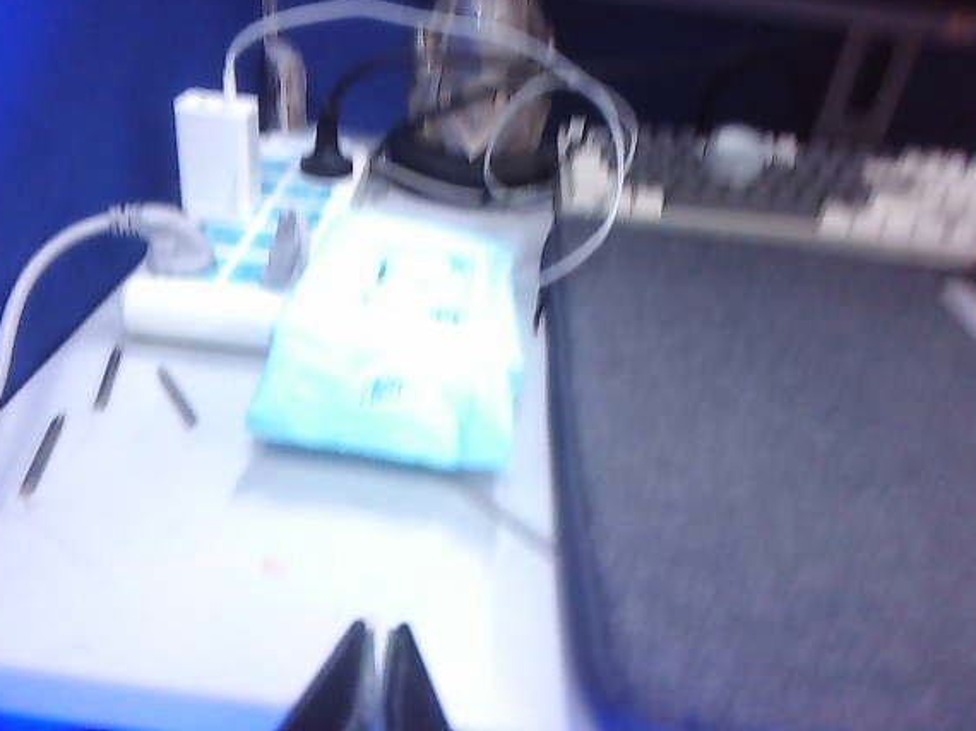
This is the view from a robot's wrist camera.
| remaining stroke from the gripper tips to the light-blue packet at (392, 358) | 8.9 inches |
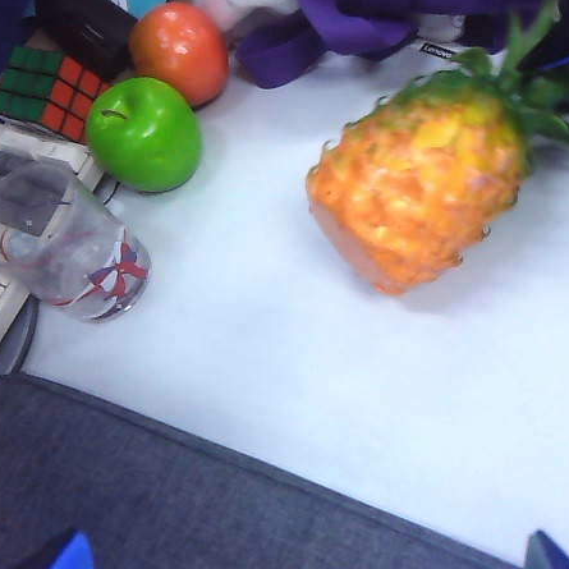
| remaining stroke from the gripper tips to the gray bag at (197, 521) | 6.1 inches |
